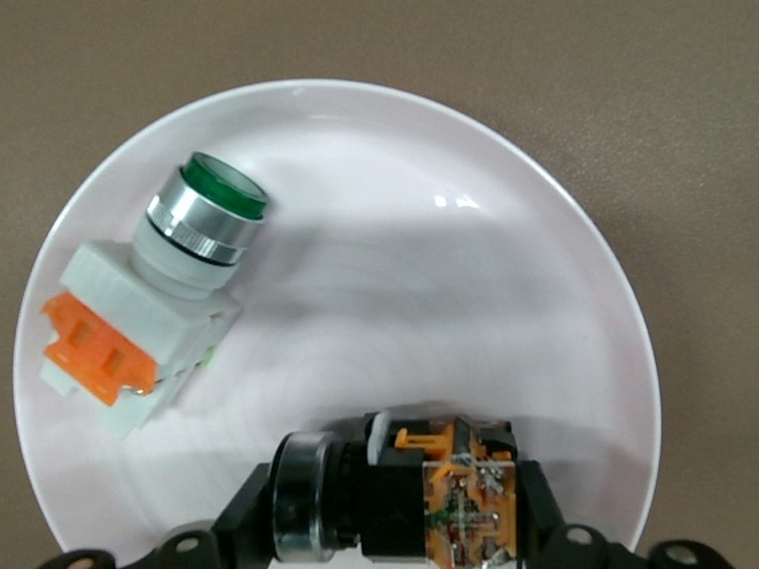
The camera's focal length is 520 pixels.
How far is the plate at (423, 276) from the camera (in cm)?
14.6
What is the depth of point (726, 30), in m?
0.135
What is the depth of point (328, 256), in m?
0.153
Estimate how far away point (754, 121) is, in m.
0.137
